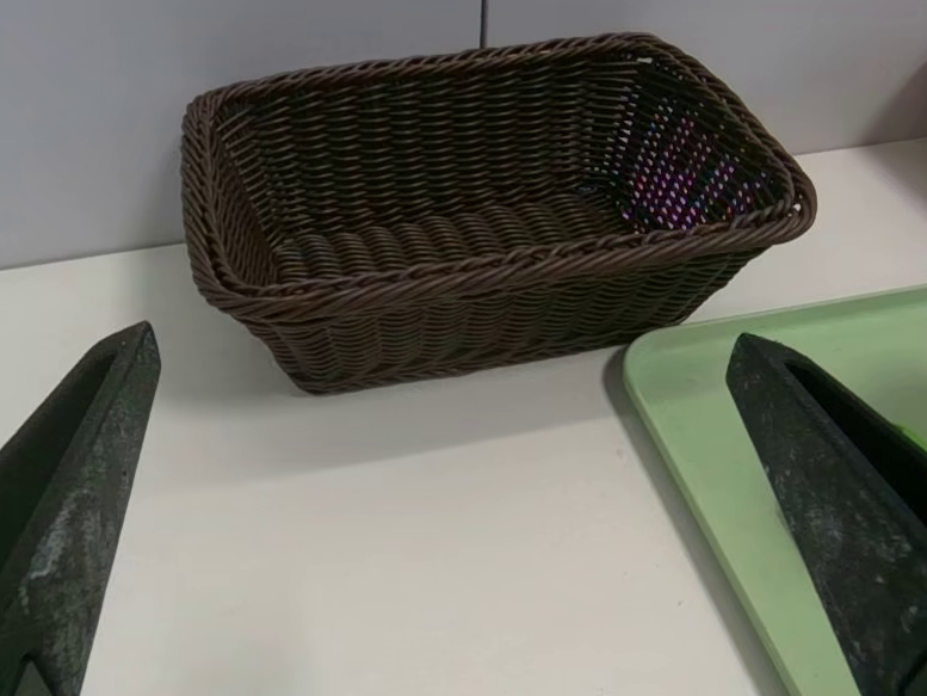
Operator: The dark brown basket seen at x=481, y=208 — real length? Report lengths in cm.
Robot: 29.8
